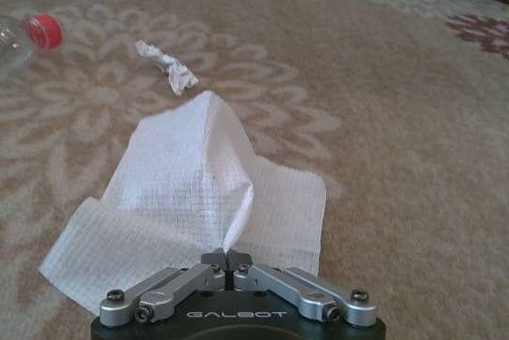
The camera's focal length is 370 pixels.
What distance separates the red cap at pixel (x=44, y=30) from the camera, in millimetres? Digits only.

345

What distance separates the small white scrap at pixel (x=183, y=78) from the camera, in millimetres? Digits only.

365

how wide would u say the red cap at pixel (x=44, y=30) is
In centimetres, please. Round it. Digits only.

3

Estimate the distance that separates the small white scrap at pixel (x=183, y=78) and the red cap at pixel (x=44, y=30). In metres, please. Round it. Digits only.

0.14

